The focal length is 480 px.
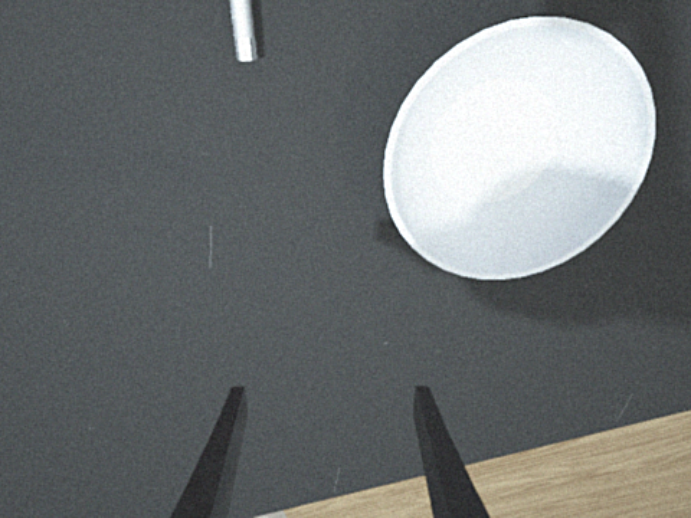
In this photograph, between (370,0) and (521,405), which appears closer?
(370,0)

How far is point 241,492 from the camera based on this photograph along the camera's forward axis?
40.6 centimetres

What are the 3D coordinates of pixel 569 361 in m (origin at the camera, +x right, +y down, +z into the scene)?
(0.162, 0.075, 0.351)

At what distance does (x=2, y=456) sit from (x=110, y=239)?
0.231m

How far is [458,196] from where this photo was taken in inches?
10.96

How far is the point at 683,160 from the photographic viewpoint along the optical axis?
0.279 meters

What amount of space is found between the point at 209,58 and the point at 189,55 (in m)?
0.010

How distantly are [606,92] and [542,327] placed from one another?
162 mm

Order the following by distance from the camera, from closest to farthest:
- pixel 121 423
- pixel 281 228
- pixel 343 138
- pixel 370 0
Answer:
pixel 370 0
pixel 343 138
pixel 281 228
pixel 121 423

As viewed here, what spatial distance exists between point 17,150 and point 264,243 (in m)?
0.144

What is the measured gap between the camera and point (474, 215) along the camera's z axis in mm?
280

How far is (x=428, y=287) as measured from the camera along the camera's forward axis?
0.313 m

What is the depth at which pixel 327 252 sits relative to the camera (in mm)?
297

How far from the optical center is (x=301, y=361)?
339 mm

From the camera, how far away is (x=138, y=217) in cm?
28.0

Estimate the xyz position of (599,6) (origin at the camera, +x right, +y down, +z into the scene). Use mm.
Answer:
(125, -124, 238)

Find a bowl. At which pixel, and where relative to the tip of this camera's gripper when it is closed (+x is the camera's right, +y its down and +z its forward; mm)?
[520,147], offset (101, -105, 119)

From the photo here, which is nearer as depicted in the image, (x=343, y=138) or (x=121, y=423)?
(x=343, y=138)
